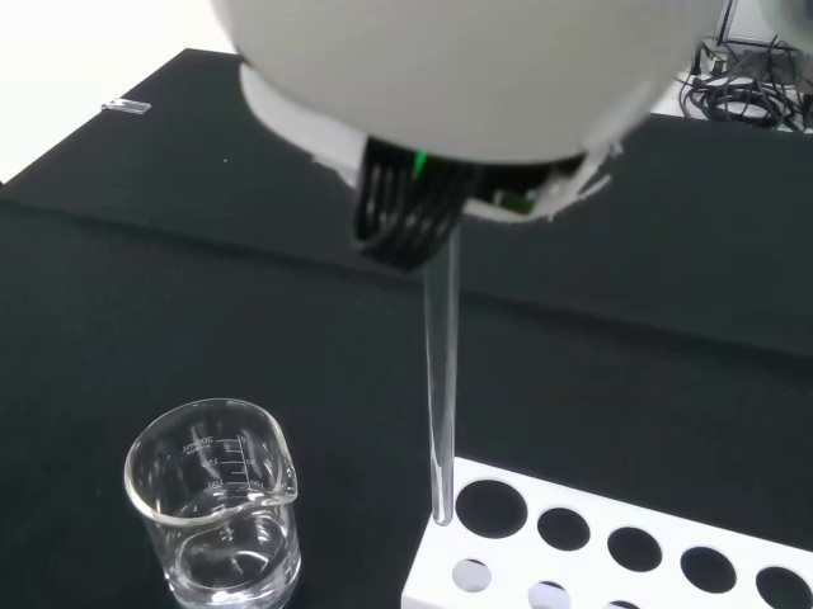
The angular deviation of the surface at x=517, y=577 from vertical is 87 degrees.
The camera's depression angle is 40 degrees.
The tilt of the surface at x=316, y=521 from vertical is 90 degrees.
